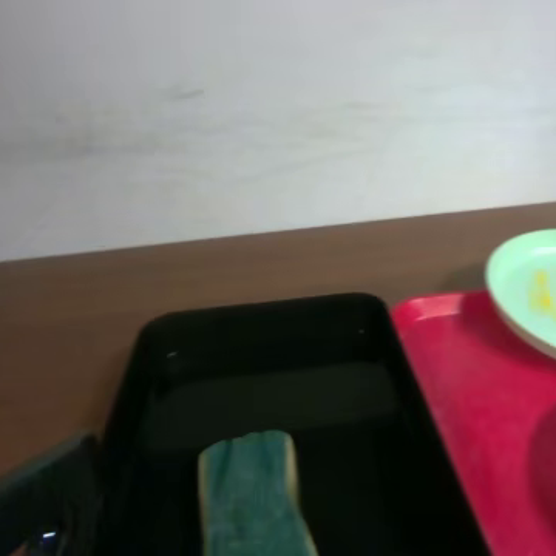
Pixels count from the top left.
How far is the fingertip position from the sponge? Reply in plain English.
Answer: Around 18.6 cm, I'd say.
